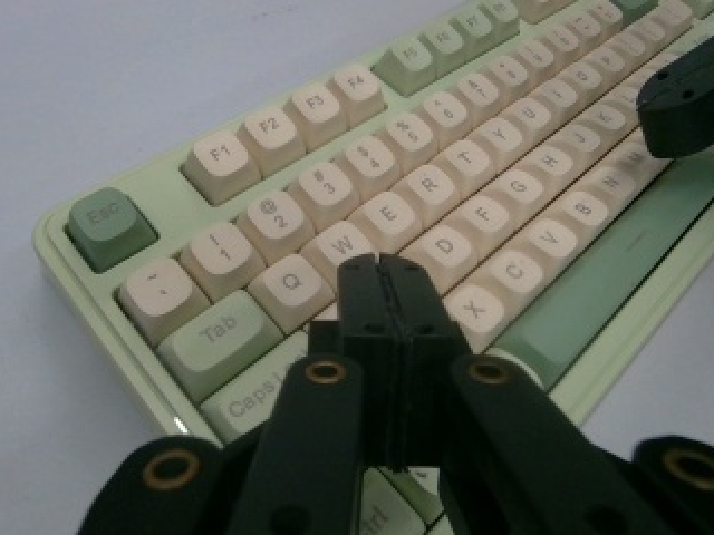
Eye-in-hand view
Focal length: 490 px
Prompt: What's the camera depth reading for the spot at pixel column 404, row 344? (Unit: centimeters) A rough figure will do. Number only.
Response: 7

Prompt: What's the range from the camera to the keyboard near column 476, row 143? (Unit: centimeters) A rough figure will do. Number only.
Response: 17

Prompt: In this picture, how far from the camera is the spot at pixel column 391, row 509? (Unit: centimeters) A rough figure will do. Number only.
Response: 10

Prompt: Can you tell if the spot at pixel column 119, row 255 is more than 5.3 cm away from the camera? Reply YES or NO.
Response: YES

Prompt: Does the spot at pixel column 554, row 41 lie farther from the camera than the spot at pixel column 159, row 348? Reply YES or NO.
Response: YES

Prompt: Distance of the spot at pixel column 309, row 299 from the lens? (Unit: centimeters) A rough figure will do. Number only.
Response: 13

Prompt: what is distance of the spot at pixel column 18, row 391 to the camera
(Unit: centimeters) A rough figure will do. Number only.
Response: 13

